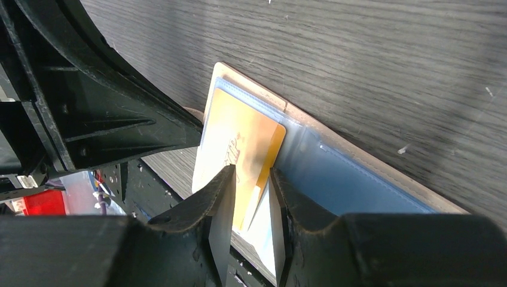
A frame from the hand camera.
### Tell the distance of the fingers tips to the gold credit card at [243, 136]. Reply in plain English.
It measures 2.3 cm.

